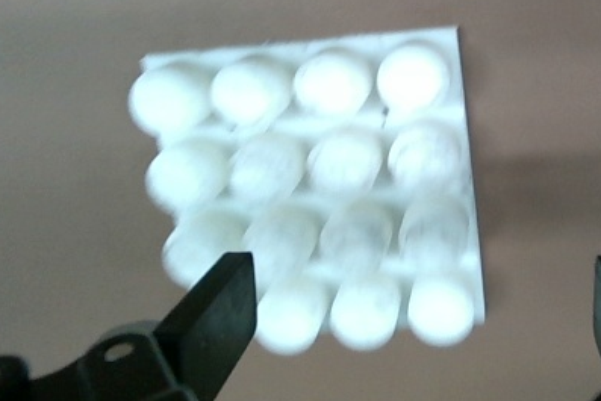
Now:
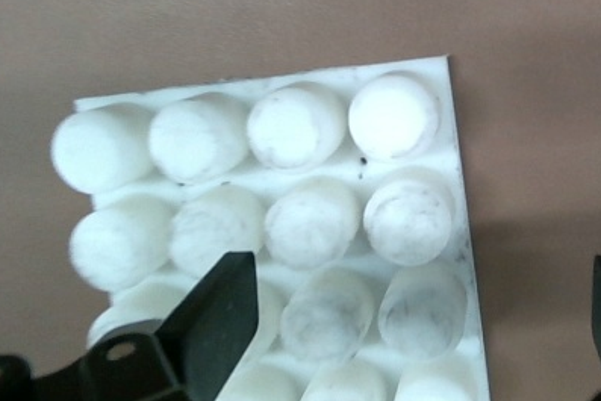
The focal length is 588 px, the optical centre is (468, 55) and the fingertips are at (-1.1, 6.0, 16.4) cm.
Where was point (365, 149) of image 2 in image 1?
[389, 103]
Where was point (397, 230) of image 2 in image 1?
[415, 171]
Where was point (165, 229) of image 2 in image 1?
[224, 166]
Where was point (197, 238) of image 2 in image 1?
[252, 173]
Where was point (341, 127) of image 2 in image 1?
[370, 86]
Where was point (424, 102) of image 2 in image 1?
[439, 66]
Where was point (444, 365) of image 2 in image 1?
[450, 273]
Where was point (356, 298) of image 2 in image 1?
[380, 223]
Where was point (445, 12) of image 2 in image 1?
out of view
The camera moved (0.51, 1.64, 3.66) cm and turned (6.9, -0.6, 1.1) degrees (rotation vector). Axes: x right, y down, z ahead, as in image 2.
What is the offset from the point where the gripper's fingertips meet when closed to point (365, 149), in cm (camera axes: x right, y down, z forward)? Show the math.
Match in image 1: (389, 103)
Lens distortion: small
Corrected for the turn = (389, 103) rotated by (-6.9, 0.6, -1.1) degrees = (396, 177)
Disparity in x = 396 − 365 = 31 px
Pixels from centre = 396 − 468 = -72 px
Depth = (focal length × move right − pixels from centre × move ahead) ÷ disparity = (588 × 0.51 − (-72) × 3.66) ÷ 31 = (299.88 − (-263.52)) ÷ 31 = 563.4 ÷ 31 = 18.2 cm
Right of the camera = (x − centre x) × depth ÷ focal length = (365 − 468) × 18.2 ÷ 588 = -3.2 cm
Down from the camera = (y − centre y) × depth ÷ focal length = (149 − 55) × 18.2 ÷ 588 = 2.9 cm
From the fingertips = (right, down, depth) − fingertips = (-3.2, 2.9, 18.2) − (-1.1, 6.0, 16.4) = (-2.1, -3.1, 1.8) cm
Would closing now pinch that exact spot? no
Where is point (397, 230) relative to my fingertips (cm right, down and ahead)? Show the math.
Match in image 1: (415, 171)
Lens distortion: small
Corrected for the turn = (415, 171) rotated by (-6.9, 0.6, -1.1) degrees = (423, 248)
Disparity in x = 423 − 397 = 26 px
Pixels from centre = 423 − 468 = -45 px
Depth = (focal length × move right − pixels from centre × move ahead) ÷ disparity = (588 × 0.51 − (-45) × 3.66) ÷ 26 = (299.88 − (-164.7)) ÷ 26 = 464.58 ÷ 26 = 17.9 cm
Right of the camera = (x − centre x) × depth ÷ focal length = (397 − 468) × 17.9 ÷ 588 = -2.2 cm
Down from the camera = (y − centre y) × depth ÷ focal length = (230 − 55) × 17.9 ÷ 588 = 5.3 cm
From the fingertips = (right, down, depth) − fingertips = (-2.2, 5.3, 17.9) − (-1.1, 6.0, 16.4) = (-1.1, -0.7, 1.5) cm
Would closing now pinch that exact spot? no
